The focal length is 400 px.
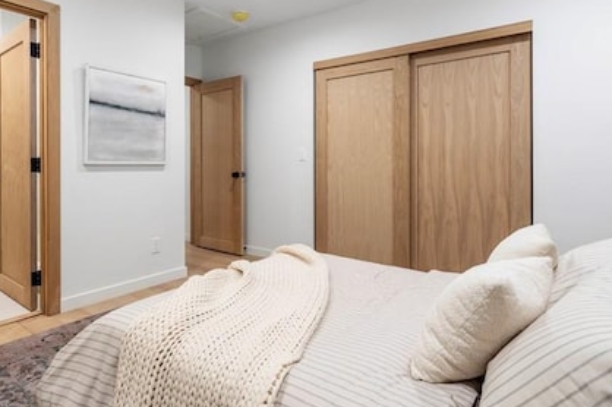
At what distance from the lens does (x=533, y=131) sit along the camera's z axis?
10.1 feet

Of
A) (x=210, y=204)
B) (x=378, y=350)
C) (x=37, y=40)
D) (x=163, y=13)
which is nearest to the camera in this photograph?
(x=378, y=350)

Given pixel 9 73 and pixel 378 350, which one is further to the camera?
pixel 9 73

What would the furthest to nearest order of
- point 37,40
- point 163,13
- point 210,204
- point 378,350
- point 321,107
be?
point 210,204
point 321,107
point 163,13
point 37,40
point 378,350

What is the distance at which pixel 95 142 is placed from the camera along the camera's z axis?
2.80 meters

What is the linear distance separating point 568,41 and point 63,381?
3502mm

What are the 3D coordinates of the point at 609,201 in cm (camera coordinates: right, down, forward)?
(193, -3, 286)

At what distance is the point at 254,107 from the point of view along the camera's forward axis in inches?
175

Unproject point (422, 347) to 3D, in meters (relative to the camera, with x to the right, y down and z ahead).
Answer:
(0.30, 0.38, 1.14)

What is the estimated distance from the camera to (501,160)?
10.6 feet

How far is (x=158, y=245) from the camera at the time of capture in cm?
339

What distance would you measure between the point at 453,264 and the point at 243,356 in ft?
9.04

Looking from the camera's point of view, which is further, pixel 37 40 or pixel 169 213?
pixel 169 213

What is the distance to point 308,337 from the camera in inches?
49.1

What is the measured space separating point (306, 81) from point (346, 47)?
518 millimetres

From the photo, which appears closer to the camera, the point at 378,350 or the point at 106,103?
the point at 378,350

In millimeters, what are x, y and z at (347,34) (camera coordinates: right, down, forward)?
(378, -1625, 3782)

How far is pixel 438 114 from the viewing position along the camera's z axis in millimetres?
3478

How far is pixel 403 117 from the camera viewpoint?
3.60 meters

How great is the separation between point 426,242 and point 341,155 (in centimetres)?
109

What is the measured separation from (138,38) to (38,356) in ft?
7.87

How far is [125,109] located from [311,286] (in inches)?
88.4

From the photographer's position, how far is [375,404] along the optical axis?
976 mm
